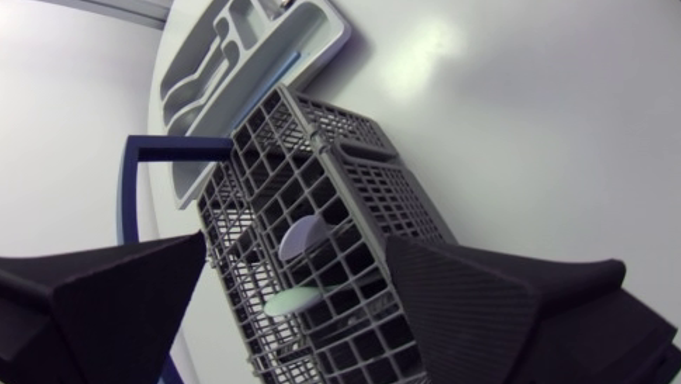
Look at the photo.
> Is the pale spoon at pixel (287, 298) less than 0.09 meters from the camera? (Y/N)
N
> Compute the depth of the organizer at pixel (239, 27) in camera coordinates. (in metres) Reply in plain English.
About 0.39 meters.
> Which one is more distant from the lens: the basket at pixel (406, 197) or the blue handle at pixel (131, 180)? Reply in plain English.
I think the basket.
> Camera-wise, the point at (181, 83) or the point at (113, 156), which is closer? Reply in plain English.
Looks like the point at (181, 83).
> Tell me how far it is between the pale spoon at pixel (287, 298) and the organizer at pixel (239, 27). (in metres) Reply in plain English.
That's roughly 0.38 meters.
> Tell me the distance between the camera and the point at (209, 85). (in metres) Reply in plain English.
Somewhere near 0.49 meters.
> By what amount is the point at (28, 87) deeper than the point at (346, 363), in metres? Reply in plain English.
by 0.34 meters
